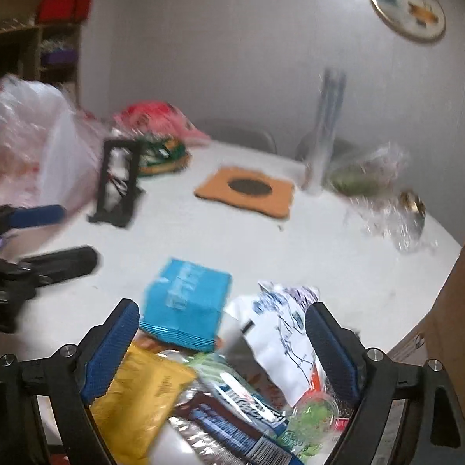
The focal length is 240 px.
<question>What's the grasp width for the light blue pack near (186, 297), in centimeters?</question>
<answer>I'd put it at 7 cm.</answer>
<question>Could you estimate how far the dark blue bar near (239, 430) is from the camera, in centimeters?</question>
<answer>I'd say 13 cm.</answer>
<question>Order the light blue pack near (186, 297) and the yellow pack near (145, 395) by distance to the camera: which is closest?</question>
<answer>The yellow pack is closest.</answer>
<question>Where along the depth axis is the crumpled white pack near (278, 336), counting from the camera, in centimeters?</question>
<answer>About 16 cm.</answer>
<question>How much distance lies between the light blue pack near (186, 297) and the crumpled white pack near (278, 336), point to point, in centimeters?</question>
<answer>I'd say 8 cm.</answer>
